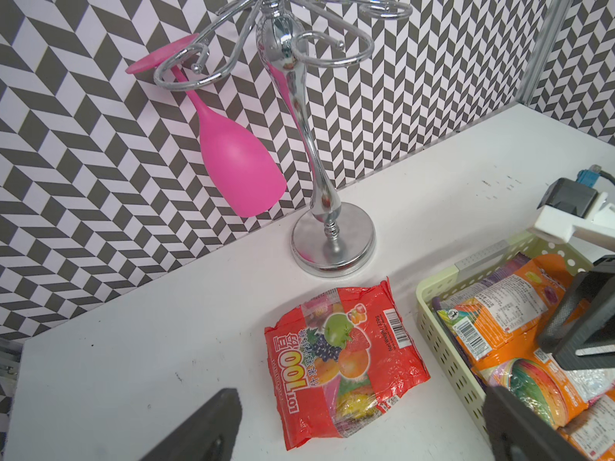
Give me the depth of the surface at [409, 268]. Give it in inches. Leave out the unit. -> 15.7
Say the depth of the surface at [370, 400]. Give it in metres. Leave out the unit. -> 0.256
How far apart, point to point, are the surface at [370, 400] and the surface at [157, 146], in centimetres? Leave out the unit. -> 40.7
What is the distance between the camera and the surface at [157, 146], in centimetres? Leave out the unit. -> 39.6
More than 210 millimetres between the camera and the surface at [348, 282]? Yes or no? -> Yes
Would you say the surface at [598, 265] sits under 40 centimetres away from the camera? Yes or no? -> Yes
